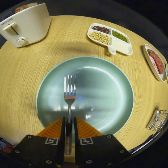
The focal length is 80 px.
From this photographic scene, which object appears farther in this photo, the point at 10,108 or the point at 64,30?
the point at 64,30

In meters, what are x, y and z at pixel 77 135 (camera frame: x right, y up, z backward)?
(-0.004, -0.074, -0.077)

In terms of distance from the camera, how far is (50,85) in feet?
0.498

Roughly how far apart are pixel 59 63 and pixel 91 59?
0.068m

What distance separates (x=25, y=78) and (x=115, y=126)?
27.0 centimetres

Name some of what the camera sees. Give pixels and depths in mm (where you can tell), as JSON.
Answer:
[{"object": "cream toaster", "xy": [24, 24]}, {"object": "pale green plate", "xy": [105, 92], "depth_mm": 173}, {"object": "fork", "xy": [70, 92], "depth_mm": 159}, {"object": "wire cutlery holder", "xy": [158, 120]}, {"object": "round wooden tabletop", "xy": [16, 76], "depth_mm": 161}]

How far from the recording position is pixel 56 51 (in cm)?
18.8

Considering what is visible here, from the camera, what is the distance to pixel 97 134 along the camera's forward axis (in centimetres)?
7.9

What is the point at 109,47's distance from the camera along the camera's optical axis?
0.188 metres

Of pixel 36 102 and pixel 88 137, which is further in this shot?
pixel 36 102

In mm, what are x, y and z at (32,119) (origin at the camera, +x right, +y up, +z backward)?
(-128, -107, -147)

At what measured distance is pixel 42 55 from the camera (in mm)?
181

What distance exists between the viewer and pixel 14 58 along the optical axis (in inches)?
6.63

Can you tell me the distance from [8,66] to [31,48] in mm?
109

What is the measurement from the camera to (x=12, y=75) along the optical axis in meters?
0.159

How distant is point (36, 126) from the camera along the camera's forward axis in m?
0.145

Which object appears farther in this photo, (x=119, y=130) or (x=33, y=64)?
(x=33, y=64)

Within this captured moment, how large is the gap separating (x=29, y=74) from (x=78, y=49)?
0.156 m
